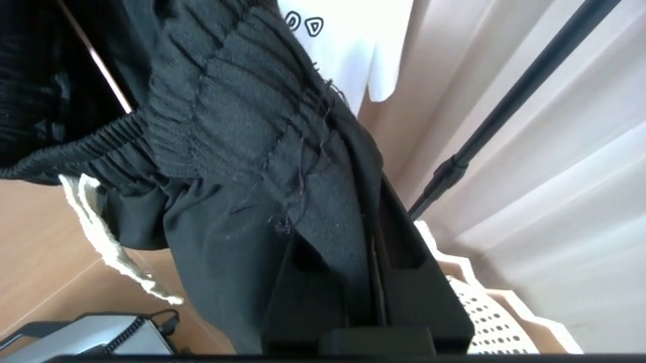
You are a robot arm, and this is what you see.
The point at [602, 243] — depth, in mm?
754 mm
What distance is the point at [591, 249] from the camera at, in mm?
784 mm
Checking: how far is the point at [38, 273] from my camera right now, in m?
1.001 m
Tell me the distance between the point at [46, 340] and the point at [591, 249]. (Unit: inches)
51.5 in
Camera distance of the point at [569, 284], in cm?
90.5 cm
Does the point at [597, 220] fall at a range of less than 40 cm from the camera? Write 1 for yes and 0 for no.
0
